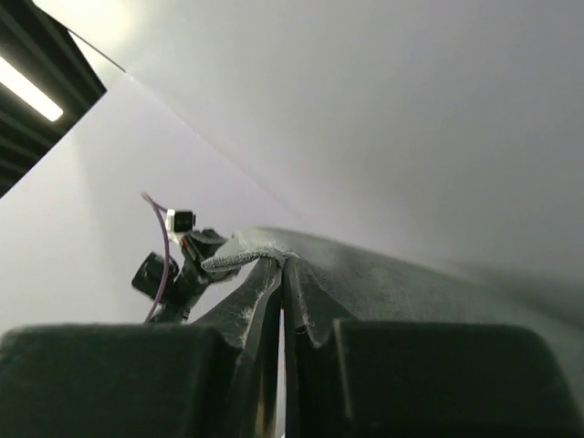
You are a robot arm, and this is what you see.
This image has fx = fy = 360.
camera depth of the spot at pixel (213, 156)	975 mm
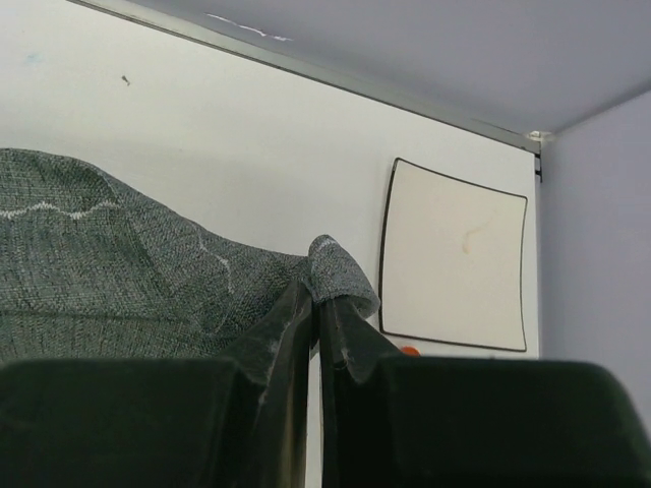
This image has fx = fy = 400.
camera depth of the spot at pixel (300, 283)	138 mm
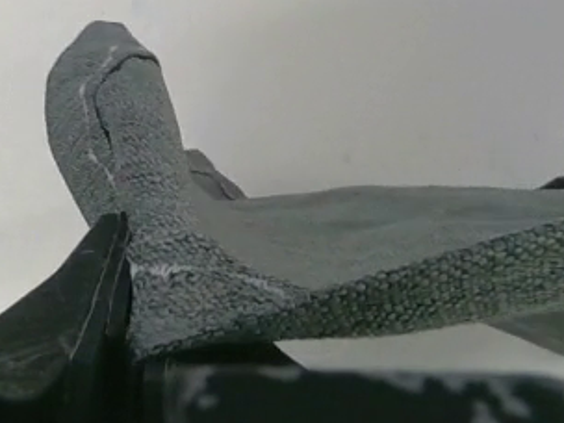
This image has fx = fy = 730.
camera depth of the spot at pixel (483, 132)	611 mm
